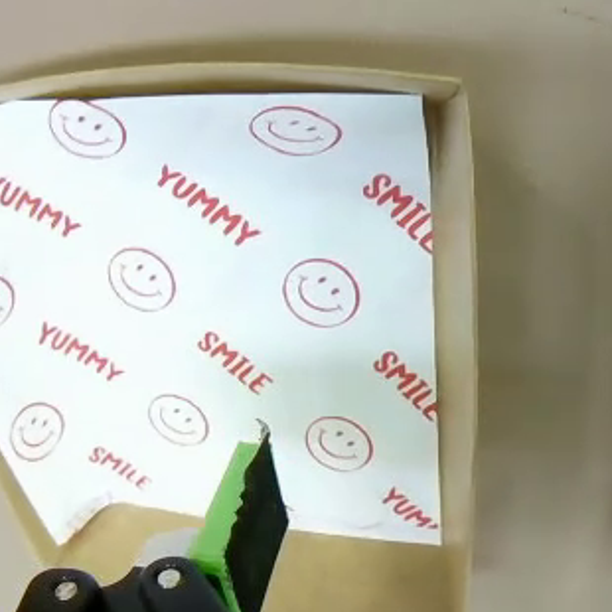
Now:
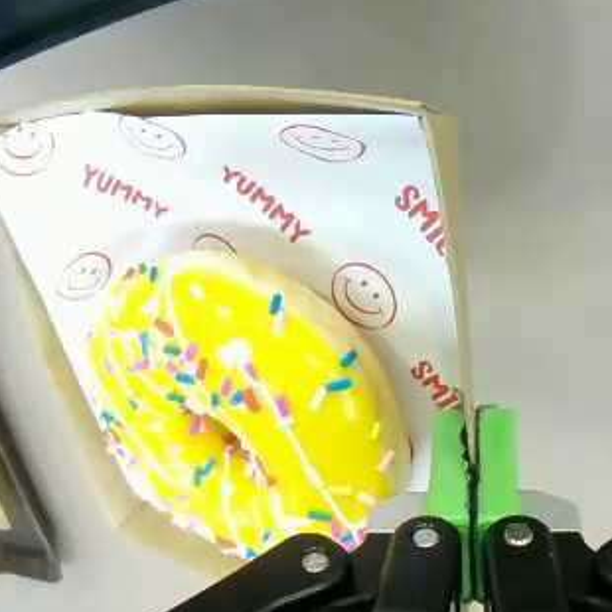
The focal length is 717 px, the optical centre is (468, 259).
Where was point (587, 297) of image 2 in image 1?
out of view
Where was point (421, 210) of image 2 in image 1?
moved
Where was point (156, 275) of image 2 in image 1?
moved
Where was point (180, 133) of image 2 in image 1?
moved
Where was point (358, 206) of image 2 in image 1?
moved
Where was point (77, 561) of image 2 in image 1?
out of view
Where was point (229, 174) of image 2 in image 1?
moved
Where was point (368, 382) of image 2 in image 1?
moved
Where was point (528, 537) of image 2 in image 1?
on the gripper
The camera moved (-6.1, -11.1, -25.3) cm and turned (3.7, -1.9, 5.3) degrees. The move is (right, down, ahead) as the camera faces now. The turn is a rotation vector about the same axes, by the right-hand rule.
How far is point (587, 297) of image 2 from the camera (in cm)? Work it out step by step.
Same point in image 1: out of view, so can't triangulate
Estimated depth ≈ 37.0 cm
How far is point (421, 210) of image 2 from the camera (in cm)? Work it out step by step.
Same point in image 1: it moved, so can't triangulate
Estimated depth ≈ 13.7 cm
